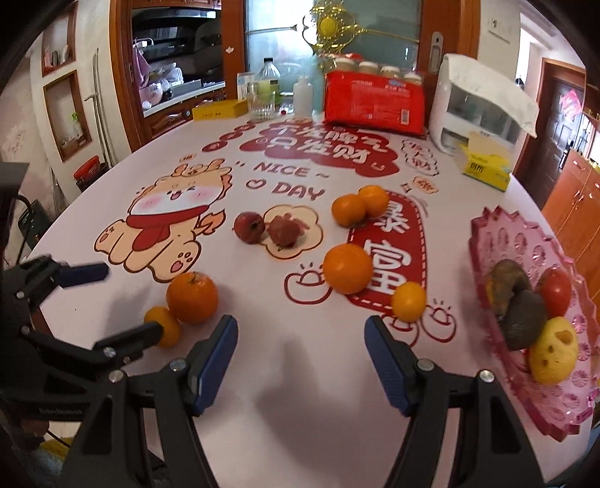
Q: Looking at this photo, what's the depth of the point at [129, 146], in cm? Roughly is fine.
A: about 100 centimetres
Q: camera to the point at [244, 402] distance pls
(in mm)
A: about 141 millimetres
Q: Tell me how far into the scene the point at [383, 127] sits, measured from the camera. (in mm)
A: about 520 millimetres
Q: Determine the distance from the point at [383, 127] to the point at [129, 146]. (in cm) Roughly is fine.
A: about 142 centimetres
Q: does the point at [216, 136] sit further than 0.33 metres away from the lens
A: yep
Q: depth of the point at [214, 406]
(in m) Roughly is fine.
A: about 0.14 metres
